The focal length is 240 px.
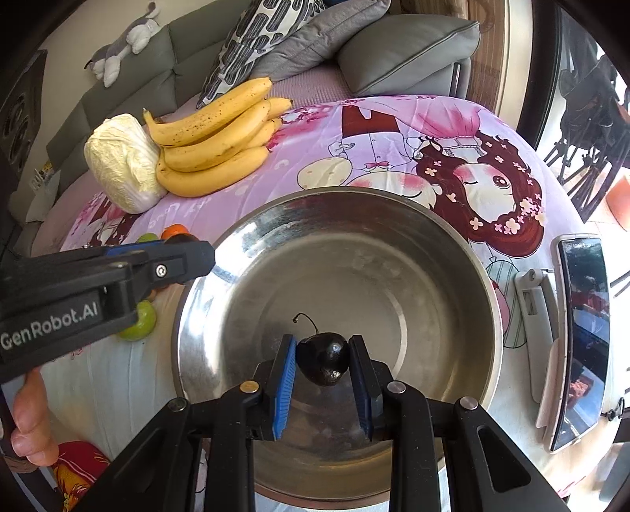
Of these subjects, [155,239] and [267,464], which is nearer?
[267,464]

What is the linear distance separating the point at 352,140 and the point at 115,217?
0.447 meters

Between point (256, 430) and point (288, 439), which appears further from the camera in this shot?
point (288, 439)

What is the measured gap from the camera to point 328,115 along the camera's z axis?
32.1 centimetres

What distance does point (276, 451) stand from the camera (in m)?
0.134

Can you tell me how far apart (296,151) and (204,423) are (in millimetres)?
307

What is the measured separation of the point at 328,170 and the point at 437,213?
0.404 feet

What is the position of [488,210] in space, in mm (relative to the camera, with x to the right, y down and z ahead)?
(162, -65, 184)

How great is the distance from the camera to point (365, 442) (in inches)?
5.16

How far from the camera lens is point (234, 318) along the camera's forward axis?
192 millimetres

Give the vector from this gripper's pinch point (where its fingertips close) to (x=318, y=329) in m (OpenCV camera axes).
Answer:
(-0.002, 0.002, 0.048)

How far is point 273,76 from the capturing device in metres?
0.409

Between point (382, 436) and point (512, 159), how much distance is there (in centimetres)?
33.4

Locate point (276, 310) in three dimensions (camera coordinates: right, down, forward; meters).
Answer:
(-0.034, 0.026, 0.190)

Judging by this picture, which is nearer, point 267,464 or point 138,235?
point 267,464

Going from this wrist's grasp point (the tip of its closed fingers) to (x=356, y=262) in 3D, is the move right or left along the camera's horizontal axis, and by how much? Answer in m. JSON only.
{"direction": "right", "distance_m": 0.029}

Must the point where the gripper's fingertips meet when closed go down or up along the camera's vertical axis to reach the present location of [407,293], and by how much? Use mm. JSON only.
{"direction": "up", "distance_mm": 25}

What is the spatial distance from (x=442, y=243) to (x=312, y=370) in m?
0.125

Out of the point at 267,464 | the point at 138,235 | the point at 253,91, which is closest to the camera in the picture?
the point at 267,464

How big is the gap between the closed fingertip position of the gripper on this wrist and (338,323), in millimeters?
49

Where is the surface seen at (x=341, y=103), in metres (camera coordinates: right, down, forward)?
(0.038, -0.305, 0.341)

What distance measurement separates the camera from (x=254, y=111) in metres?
0.249

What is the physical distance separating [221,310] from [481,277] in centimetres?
20.0

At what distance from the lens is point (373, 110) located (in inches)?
12.10

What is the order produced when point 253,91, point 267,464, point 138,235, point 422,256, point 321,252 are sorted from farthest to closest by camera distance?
point 138,235 → point 253,91 → point 321,252 → point 422,256 → point 267,464

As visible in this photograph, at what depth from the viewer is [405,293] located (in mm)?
174

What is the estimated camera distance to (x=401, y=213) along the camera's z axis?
177mm
